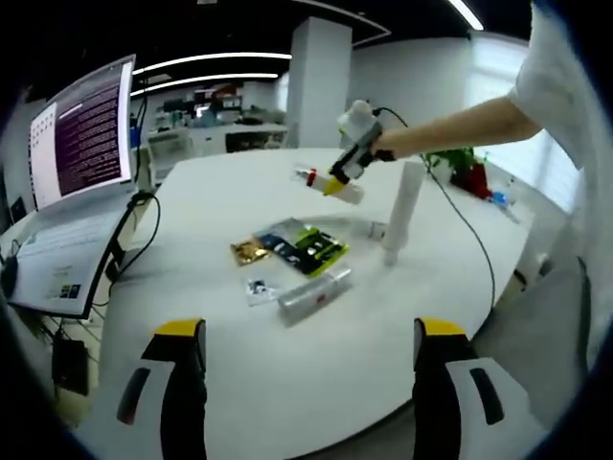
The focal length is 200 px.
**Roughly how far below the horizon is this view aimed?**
about 33 degrees

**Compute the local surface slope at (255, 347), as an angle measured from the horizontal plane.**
about 0 degrees

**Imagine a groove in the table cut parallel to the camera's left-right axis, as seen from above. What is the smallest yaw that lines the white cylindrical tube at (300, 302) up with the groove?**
about 39 degrees

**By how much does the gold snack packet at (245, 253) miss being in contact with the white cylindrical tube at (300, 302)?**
about 110 mm

